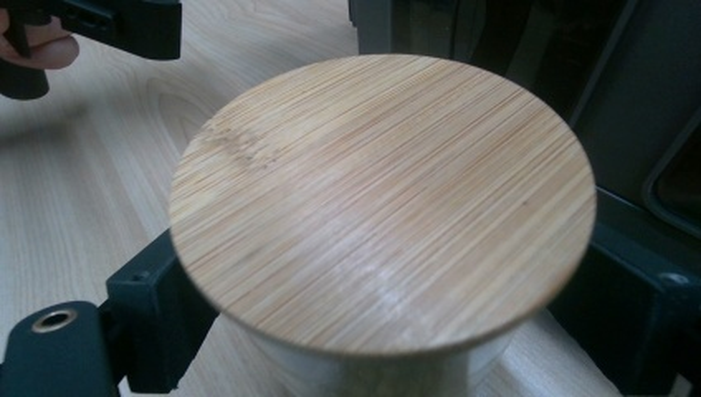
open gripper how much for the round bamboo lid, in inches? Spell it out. Three inches
